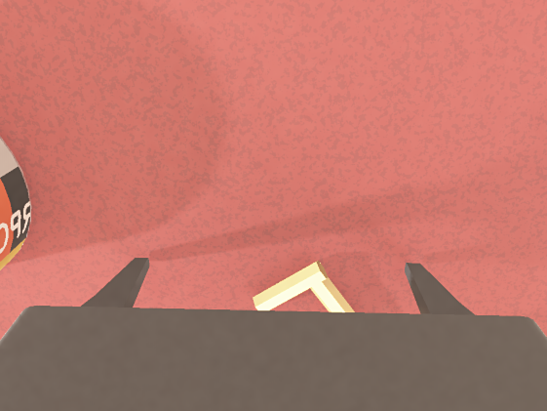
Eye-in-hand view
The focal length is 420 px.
How far back from the lens is the hex key at (299,283) (inches)?
7 in

Depth check: is the surface at (351,118) in front of the surface at (183,345) from the camera's point of view?
no

Judging from the image, how far is the hex key at (299,283) from the surface at (156,137) (inches)?
3 in

What's the depth to the surface at (203,47) (inches)?
6 in

I want to know how far the surface at (187,33) is from the camera. Report lengths in inches.
5 in

